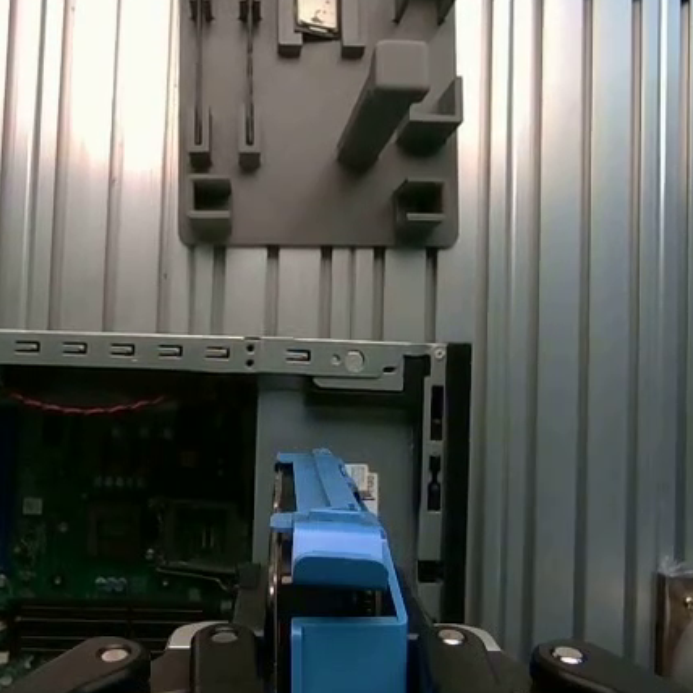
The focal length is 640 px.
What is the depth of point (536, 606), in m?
0.47
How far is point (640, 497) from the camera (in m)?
0.48
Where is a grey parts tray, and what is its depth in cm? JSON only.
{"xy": [321, 104], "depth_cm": 47.2}
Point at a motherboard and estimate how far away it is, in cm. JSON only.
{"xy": [70, 507], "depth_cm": 44.3}
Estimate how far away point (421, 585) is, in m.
0.30
